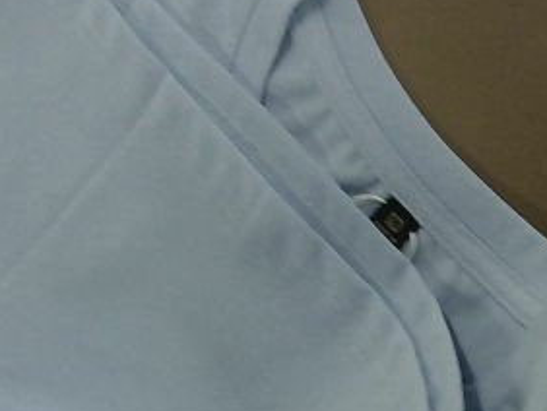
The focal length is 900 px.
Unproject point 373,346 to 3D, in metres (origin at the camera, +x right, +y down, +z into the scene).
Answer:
(0.033, 0.046, 0.291)

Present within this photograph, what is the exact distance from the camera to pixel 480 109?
11.75 inches

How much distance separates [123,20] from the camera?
0.363 meters

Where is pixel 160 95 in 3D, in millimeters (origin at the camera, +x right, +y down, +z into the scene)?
(-43, -42, 350)

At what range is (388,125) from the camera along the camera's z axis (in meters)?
0.311

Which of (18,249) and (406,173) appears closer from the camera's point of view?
(406,173)

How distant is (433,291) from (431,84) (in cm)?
7.1

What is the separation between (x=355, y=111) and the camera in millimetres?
316

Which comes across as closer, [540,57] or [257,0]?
[540,57]

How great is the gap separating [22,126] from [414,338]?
19.1 cm

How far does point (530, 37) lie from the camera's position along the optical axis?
0.293 m

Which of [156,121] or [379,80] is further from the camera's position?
[156,121]

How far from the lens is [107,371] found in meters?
0.343

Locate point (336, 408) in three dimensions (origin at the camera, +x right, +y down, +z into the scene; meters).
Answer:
(0.021, 0.067, 0.292)

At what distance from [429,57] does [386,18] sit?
0.022m

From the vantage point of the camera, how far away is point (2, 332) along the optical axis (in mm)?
369

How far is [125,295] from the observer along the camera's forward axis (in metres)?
0.347

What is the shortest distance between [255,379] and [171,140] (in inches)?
3.76

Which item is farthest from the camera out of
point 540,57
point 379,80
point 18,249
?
point 18,249

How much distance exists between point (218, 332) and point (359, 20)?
12.3cm

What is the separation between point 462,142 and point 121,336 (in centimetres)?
14.8

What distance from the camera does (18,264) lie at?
1.210 ft

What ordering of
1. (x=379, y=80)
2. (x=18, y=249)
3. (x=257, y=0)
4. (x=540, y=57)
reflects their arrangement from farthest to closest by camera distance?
(x=18, y=249)
(x=257, y=0)
(x=379, y=80)
(x=540, y=57)
